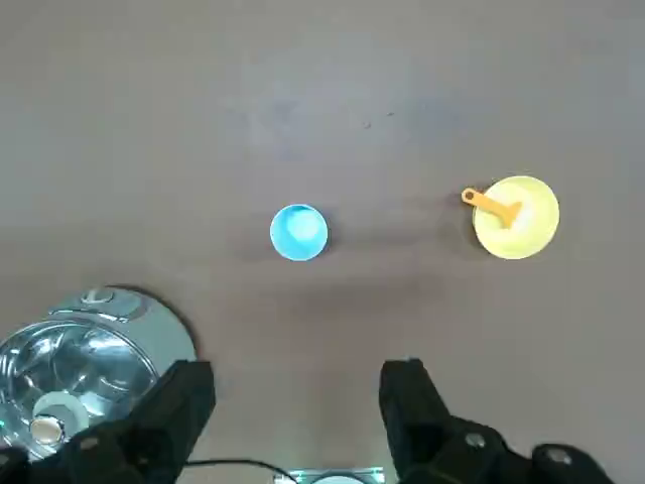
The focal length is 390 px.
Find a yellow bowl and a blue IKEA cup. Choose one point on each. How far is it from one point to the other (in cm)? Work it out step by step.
Yellow bowl: at (531, 231), depth ≈ 58.0 cm
Blue IKEA cup: at (298, 232), depth ≈ 59.9 cm
Offset across the image ≈ 34.9 cm
Depth offset = 59.9 − 58.0 = 1.9 cm
Total distance = √(offset across the image² + depth offset²) = √(34.9² + 1.9²) = 35.0 cm
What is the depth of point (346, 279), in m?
0.621
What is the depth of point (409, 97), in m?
0.560
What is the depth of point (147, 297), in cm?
60.2
